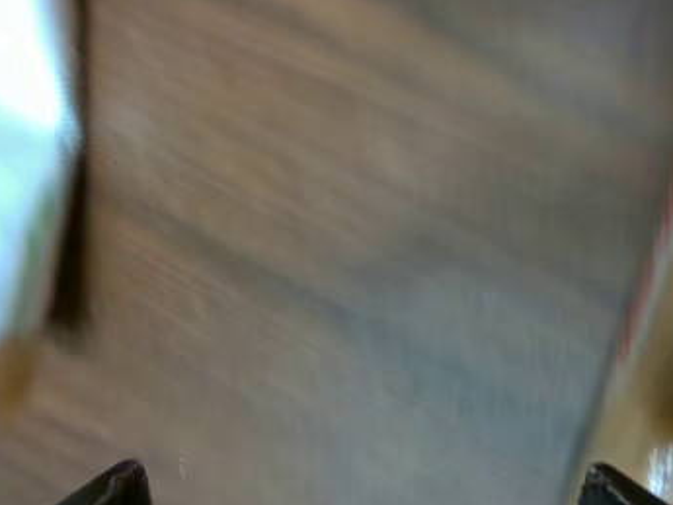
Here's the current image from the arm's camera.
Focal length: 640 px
Between the surface at (114, 256) and the surface at (434, 303), the one that comes first in depth is the surface at (434, 303).
The z-distance from the camera to the surface at (533, 490) is fifteen centimetres.
A string stretched from the surface at (437, 422) to the surface at (114, 256) would measure ten centimetres.
From the surface at (533, 490) to the surface at (219, 149) it is eleven centimetres.
